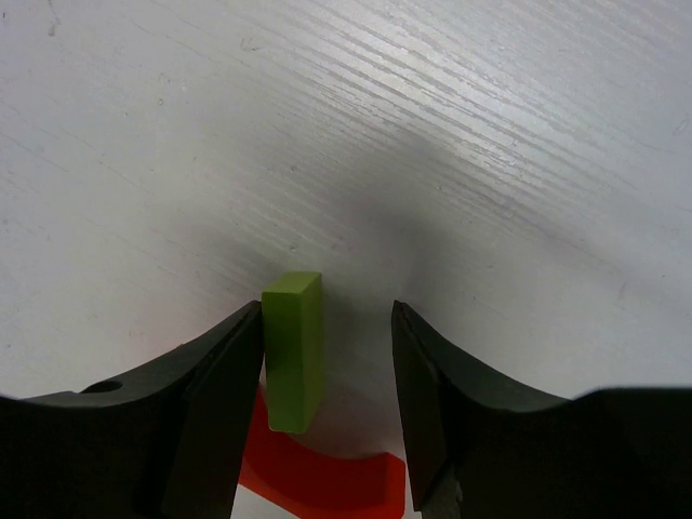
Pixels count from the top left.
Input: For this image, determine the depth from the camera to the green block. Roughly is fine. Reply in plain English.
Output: 13 centimetres from the camera.
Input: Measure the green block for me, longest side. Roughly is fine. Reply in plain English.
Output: I'd put the green block at 5 centimetres.
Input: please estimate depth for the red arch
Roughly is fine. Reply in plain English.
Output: Estimated at 16 centimetres.
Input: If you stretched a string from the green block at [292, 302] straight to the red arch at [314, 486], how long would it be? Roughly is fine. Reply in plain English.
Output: Roughly 7 centimetres in a straight line.
